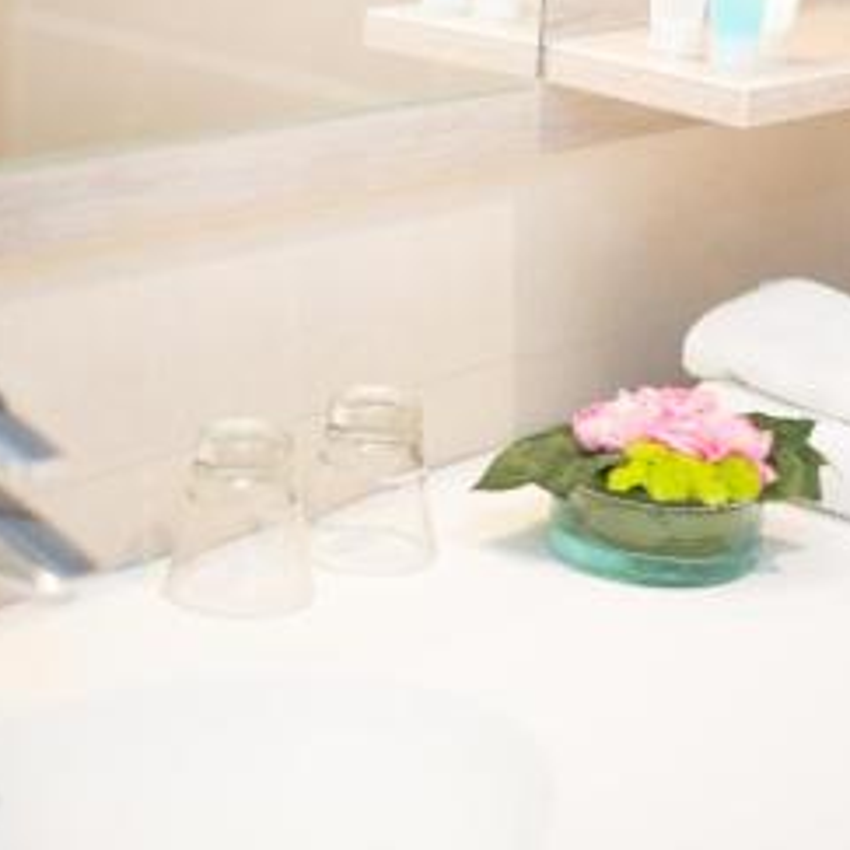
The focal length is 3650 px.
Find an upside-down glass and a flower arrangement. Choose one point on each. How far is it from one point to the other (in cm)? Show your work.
Upside-down glass: pixel (239, 526), depth ≈ 174.1 cm
Flower arrangement: pixel (666, 452), depth ≈ 178.2 cm
Offset across the image ≈ 20.9 cm
Depth offset = 178.2 - 174.1 = 4.1 cm
Distance = sqrt(offset across the image^2 + depth offset^2) = sqrt(20.9^2 + 4.1^2) = 21.3 cm
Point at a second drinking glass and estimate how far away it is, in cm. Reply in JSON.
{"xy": [372, 484], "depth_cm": 179.3}
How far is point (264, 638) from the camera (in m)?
1.694
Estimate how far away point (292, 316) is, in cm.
180.5
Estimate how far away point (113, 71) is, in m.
1.680
